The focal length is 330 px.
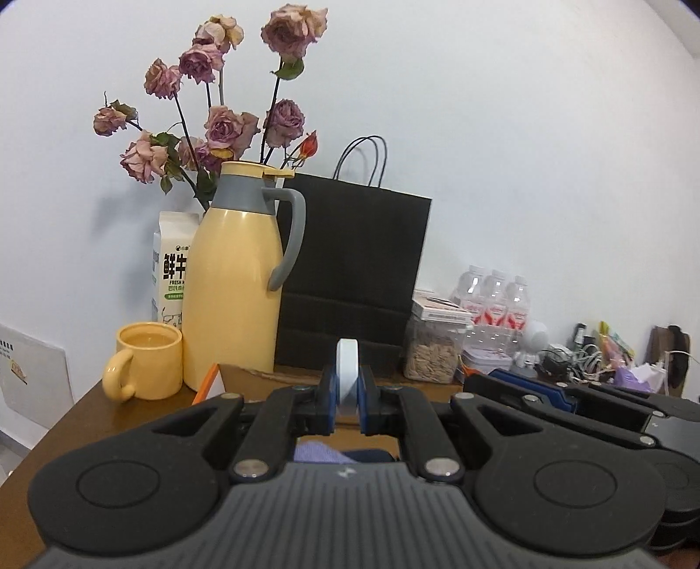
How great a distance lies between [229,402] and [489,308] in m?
0.672

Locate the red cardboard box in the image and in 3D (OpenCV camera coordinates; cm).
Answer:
(206, 385), at (-14.7, 9.6, 30.7)

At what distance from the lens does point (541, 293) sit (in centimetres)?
72.6

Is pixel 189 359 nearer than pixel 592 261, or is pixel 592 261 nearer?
pixel 189 359

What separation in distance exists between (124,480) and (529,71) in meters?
0.964

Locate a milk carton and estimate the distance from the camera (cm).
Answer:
(170, 262), 44.3 cm

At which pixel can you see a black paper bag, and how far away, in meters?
(350, 285), 0.555 meters

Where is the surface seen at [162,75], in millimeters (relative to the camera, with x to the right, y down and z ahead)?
(-286, -334, 359)

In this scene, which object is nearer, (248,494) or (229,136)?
(248,494)

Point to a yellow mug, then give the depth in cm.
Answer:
(149, 361), 34.6 cm

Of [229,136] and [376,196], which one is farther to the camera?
[376,196]

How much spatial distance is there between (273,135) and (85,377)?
2.544 feet

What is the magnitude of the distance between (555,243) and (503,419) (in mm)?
802

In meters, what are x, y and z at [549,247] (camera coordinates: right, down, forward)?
(0.505, -0.112, 0.703)

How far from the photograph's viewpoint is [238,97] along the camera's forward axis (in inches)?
22.03

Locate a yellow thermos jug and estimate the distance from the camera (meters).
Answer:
(236,280), 0.383 meters

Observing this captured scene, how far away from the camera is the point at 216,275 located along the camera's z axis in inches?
14.86

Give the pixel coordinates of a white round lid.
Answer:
(348,369)

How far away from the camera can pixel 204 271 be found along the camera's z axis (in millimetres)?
378

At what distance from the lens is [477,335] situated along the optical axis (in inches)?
26.16

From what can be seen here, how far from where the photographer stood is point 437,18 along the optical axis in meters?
0.550

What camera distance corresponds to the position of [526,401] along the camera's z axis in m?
0.131

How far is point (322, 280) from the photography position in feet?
1.809
